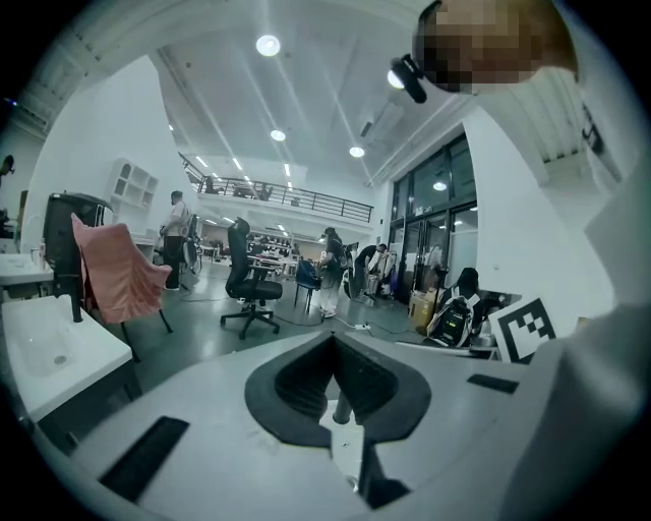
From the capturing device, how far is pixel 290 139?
4.781 meters

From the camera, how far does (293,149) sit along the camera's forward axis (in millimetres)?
5121

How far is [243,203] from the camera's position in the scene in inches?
204.58

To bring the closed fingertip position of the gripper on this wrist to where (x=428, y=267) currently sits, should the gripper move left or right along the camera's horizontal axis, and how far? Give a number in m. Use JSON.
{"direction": "right", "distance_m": 2.400}

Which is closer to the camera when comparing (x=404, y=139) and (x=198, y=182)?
(x=404, y=139)

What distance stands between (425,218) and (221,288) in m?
5.082

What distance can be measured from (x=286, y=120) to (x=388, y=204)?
467.3 cm

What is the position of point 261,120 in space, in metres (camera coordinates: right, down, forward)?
(-2.387, -4.843, 4.065)

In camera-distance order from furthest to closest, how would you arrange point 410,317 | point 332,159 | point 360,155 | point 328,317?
1. point 332,159
2. point 360,155
3. point 410,317
4. point 328,317

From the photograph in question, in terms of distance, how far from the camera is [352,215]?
615.8 cm

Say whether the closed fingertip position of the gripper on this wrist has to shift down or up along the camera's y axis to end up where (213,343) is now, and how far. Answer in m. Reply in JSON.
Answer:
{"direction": "down", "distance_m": 0.683}

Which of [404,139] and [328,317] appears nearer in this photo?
[328,317]

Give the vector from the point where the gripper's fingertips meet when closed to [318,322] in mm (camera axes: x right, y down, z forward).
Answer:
(-159, 840, 1927)

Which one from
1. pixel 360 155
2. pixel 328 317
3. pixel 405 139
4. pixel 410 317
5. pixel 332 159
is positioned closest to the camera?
pixel 328 317

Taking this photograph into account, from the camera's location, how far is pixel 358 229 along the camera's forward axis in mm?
6078

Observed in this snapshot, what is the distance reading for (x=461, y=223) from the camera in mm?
2716

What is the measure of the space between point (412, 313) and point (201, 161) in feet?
30.939

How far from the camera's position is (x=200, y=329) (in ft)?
3.788

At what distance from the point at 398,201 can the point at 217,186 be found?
7339mm

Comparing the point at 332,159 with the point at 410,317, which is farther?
the point at 332,159

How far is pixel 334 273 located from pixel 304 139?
17.337 feet

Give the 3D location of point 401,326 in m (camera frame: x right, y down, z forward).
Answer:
(1.178, 1.128, 2.280)

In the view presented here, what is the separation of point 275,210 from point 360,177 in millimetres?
3815

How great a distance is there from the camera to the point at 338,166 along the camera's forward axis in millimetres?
5718

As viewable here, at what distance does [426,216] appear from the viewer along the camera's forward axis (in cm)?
362.8

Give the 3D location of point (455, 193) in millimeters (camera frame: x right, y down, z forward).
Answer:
(2964, -1518, 2883)

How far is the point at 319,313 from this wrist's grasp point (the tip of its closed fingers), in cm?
241.5
